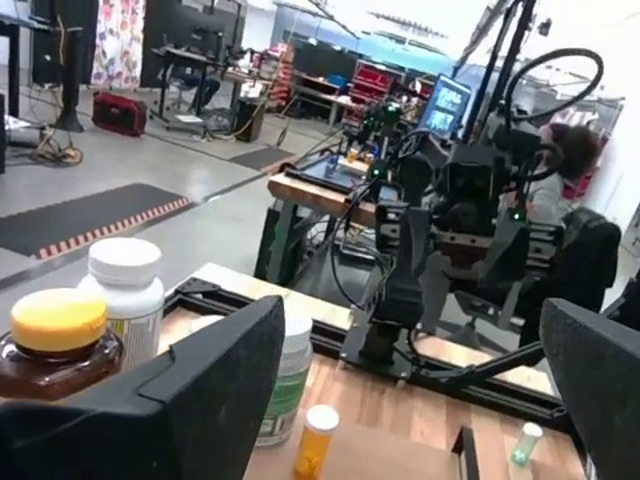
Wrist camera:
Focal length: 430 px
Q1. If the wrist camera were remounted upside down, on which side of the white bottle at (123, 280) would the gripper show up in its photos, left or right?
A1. left

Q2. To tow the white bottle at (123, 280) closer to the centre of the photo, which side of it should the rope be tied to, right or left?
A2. right

